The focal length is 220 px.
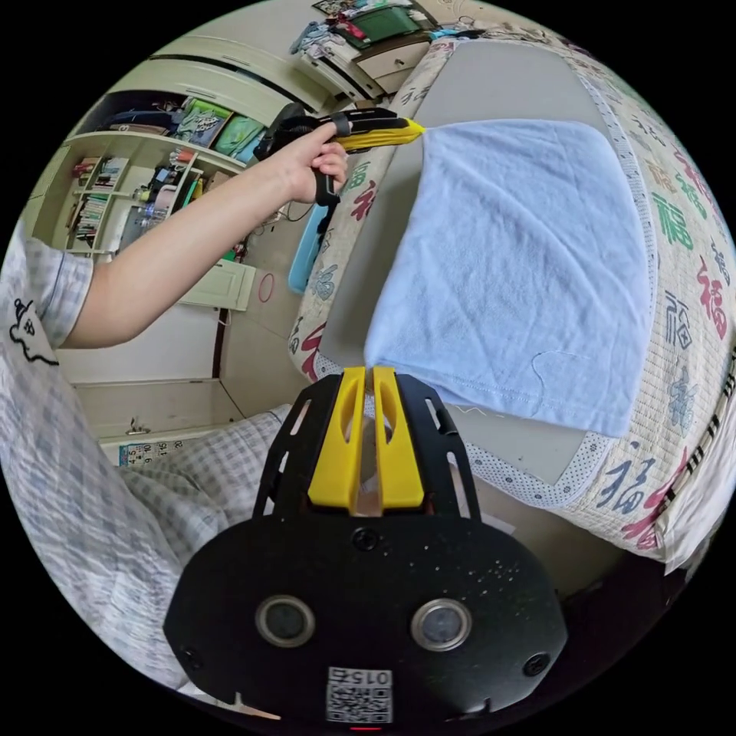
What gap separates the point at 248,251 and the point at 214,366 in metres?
1.600

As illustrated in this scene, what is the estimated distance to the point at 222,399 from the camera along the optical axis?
238.4cm

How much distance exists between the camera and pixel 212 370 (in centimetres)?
257.4

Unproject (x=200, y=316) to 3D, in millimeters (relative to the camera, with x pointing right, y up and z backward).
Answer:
(-2097, 716, -2119)

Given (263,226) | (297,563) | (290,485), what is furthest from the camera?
(263,226)

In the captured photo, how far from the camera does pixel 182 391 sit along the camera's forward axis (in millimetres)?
2224

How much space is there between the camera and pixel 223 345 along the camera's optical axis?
8.087 ft

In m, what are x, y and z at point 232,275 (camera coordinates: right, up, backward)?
(-1.397, 0.997, -1.792)

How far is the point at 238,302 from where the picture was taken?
1943 millimetres

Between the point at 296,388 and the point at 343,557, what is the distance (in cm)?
143.3

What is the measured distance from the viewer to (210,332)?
231.5 cm

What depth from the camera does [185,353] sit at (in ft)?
7.139

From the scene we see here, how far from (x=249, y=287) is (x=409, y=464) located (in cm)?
248.0

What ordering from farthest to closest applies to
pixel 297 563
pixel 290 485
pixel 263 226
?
pixel 263 226 > pixel 290 485 > pixel 297 563

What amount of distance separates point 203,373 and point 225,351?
0.560m

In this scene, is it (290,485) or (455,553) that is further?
(290,485)

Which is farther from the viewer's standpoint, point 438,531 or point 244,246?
point 244,246

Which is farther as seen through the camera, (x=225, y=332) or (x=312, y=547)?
(x=225, y=332)

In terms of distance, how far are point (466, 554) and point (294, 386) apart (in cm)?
147.1

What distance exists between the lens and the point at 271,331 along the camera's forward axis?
5.427 ft

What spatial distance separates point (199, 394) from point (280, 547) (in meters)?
3.224

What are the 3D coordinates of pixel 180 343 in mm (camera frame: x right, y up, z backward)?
(-2383, 383, -2070)

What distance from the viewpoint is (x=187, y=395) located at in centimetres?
223.3
